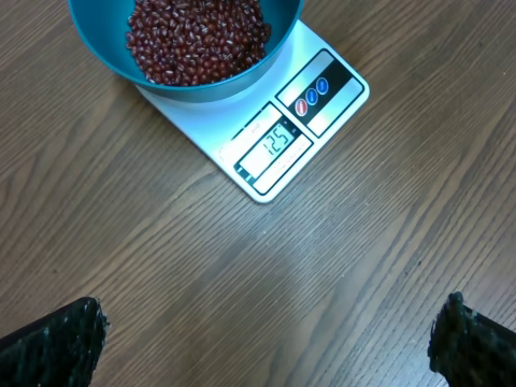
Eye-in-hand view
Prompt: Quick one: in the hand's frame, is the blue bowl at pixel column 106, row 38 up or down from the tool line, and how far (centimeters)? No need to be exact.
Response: up by 6 centimeters

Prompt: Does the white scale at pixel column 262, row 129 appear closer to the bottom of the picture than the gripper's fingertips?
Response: no

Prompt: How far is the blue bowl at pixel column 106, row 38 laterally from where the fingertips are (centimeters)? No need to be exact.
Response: left by 13 centimeters

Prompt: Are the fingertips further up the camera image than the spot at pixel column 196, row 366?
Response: yes

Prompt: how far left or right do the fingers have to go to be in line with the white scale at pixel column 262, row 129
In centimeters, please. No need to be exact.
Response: left by 1 centimeter

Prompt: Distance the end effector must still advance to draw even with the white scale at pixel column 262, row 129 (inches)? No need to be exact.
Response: ~9 inches

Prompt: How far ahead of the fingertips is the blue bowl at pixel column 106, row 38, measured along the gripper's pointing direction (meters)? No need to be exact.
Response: ~0.22 meters

